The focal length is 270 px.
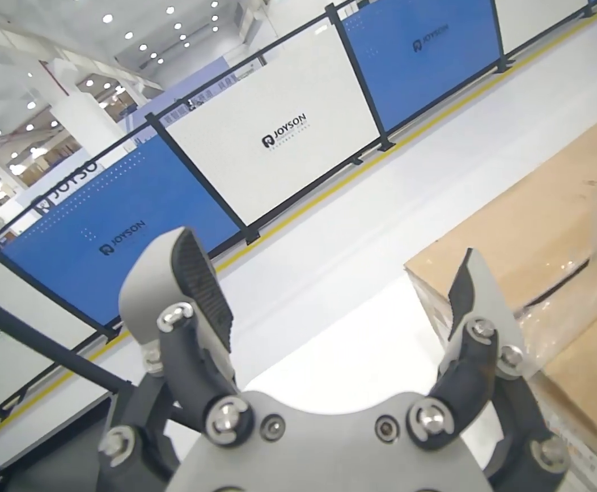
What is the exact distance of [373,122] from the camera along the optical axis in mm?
2398

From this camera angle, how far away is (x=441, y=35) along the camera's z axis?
2155mm

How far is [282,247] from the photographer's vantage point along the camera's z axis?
214.1 centimetres

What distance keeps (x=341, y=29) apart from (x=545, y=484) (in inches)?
103.32

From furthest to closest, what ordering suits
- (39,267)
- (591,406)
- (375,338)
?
(39,267) > (375,338) > (591,406)

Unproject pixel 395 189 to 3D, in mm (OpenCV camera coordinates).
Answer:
(705, -416, 1905)

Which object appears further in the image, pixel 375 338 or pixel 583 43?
pixel 583 43

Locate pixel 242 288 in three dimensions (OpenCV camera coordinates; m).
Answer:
(-0.396, 0.308, 2.012)

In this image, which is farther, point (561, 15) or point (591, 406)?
point (561, 15)

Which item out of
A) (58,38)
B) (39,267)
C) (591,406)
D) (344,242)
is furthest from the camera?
(58,38)

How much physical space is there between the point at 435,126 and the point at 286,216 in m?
1.566

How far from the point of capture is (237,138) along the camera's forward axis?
2148 mm

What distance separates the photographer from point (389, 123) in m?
2.419

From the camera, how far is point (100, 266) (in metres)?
2.273

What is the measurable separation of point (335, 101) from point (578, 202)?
2.362 meters

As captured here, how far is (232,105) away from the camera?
2.041 meters

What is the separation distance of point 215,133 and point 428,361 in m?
2.168

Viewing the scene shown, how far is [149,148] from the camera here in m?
2.004

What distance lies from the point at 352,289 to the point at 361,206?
0.785 meters

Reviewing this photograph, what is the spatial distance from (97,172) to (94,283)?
0.912 metres

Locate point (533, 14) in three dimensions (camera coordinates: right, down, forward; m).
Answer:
(2.321, -2.334, 2.189)

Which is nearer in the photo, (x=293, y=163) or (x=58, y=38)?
(x=293, y=163)

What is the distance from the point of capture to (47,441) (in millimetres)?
492
